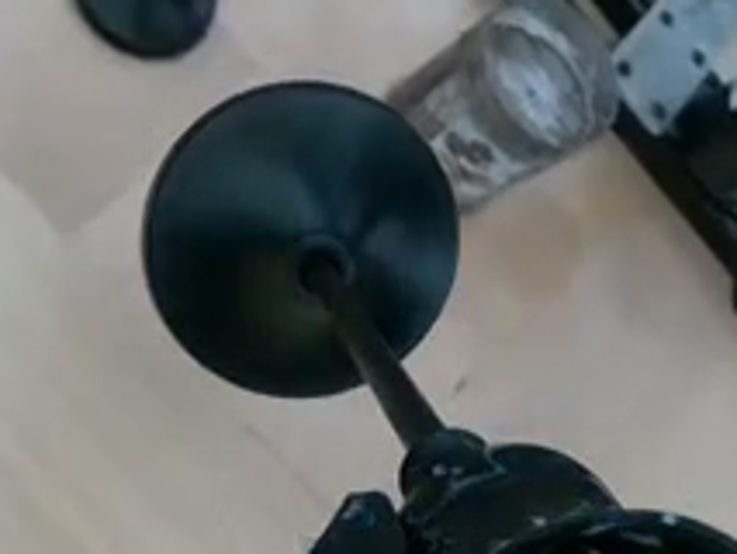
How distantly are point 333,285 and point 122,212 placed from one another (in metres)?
0.316

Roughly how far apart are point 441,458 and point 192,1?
1.436ft

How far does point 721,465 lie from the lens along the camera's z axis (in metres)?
0.622

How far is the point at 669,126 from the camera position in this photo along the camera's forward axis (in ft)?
2.095

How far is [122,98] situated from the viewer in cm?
49.2

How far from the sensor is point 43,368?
0.294 m

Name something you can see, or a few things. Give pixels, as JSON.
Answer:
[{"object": "glass jar", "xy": [503, 77]}]

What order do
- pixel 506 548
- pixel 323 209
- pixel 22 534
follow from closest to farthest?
pixel 506 548
pixel 323 209
pixel 22 534

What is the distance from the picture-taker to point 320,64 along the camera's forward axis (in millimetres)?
553

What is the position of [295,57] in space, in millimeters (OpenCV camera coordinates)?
(-36, -105, 547)

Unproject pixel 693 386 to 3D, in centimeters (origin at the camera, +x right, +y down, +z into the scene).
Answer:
(17.8, 6.1, 62.7)

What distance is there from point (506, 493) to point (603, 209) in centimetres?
54.4

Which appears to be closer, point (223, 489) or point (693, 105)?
point (223, 489)

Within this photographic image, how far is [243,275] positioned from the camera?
0.184 metres

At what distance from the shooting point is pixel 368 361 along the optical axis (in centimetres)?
15.6

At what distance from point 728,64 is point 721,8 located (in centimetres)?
3.7

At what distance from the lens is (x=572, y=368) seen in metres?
0.585

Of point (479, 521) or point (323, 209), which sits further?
point (323, 209)
